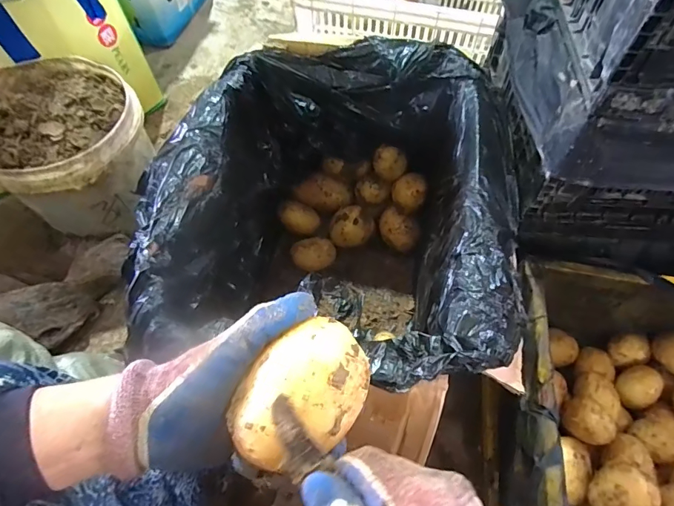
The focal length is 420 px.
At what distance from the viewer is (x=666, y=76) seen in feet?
1.207

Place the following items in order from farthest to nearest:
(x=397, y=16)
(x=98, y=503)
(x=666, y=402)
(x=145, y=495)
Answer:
(x=397, y=16) > (x=666, y=402) > (x=145, y=495) > (x=98, y=503)

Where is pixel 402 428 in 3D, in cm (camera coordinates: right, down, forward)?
(6.4, 16.8, 39.6)

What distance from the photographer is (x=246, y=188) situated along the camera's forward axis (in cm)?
65.7

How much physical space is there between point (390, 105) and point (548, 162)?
27.0 centimetres

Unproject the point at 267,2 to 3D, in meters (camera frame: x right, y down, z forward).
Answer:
(-0.207, -0.756, 1.276)

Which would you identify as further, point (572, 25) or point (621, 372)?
point (621, 372)

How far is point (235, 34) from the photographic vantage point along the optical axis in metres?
1.213

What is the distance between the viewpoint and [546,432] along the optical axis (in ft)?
1.558

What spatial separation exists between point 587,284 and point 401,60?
0.424 m

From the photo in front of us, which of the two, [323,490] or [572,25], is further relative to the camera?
[572,25]

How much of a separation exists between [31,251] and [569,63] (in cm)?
103.7

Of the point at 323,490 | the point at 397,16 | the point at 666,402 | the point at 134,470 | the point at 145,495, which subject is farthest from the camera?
the point at 397,16

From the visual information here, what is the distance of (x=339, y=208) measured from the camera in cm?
82.7

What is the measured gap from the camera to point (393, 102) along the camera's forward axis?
656mm

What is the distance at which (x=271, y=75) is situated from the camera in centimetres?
64.4

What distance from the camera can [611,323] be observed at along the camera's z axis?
0.676 metres

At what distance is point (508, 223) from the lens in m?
0.552

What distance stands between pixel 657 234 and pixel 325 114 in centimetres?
52.9

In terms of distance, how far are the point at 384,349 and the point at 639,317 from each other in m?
0.509

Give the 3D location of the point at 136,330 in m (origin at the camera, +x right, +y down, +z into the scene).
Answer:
(-0.195, 0.076, 0.421)

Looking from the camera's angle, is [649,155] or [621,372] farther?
[621,372]

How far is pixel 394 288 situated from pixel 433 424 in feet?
1.404
